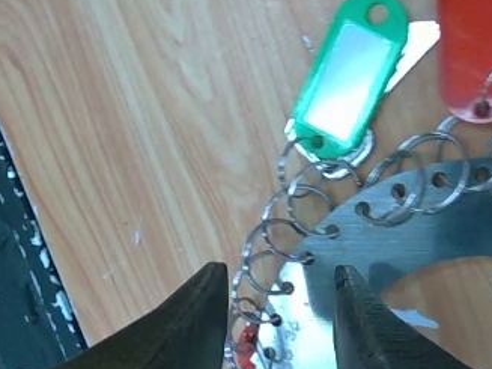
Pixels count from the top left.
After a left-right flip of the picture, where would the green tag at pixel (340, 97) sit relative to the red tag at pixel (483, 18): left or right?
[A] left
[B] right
B
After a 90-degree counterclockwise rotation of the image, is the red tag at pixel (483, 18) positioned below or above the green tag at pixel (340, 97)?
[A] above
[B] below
A
